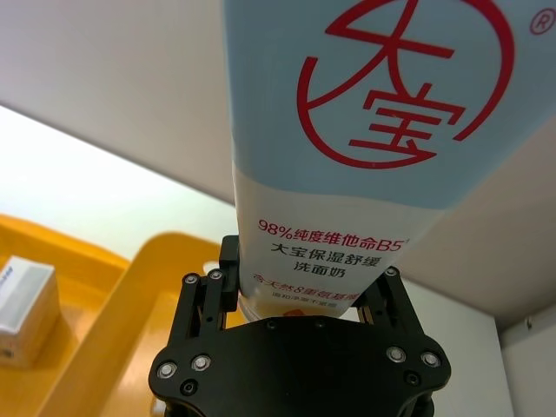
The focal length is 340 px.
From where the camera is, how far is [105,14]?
1.268ft

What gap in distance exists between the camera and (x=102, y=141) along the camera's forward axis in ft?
1.75

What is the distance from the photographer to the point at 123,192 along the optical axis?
1.622 feet

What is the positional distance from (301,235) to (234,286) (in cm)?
6.1

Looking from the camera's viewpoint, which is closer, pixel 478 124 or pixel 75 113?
pixel 478 124

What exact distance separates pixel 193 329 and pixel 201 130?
0.36 m

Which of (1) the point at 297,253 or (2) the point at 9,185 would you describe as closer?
(1) the point at 297,253

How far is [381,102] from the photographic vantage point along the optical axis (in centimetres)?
6.4

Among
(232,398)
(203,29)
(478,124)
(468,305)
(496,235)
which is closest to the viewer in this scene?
(478,124)

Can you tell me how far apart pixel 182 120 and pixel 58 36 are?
181mm

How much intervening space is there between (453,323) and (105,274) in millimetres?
496

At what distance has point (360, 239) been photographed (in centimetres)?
10.0

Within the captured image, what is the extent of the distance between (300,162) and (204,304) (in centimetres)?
8.7

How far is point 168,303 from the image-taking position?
0.41m

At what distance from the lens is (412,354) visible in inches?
4.34

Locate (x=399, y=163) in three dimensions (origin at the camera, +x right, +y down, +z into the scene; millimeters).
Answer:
(26, -10, 75)

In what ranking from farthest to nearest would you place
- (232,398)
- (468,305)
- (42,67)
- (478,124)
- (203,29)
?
(468,305) > (42,67) > (203,29) > (232,398) > (478,124)

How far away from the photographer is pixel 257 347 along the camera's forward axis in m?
0.11

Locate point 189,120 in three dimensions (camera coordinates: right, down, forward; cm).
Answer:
(-11.9, -11.6, 45.1)

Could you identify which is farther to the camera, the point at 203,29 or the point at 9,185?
the point at 9,185

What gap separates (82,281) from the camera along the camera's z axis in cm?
37.7

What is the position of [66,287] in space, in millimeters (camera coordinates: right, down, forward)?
(-238, 89, 377)
